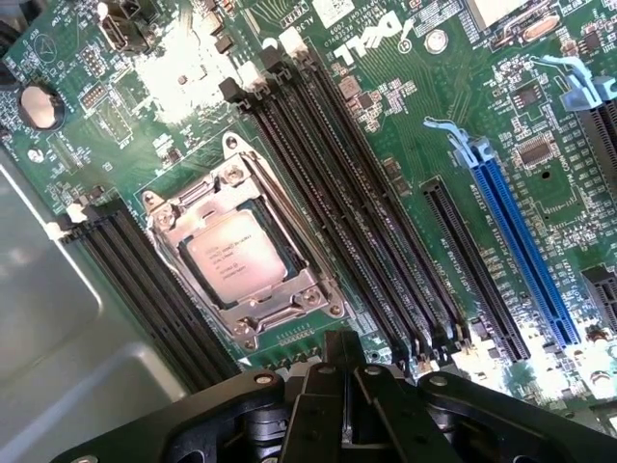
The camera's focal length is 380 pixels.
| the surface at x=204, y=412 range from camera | 0.087 m |
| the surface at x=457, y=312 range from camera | 0.170 m |
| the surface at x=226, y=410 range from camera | 0.091 m |
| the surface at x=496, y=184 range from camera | 0.141 m |
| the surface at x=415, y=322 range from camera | 0.179 m |
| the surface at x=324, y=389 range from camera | 0.098 m |
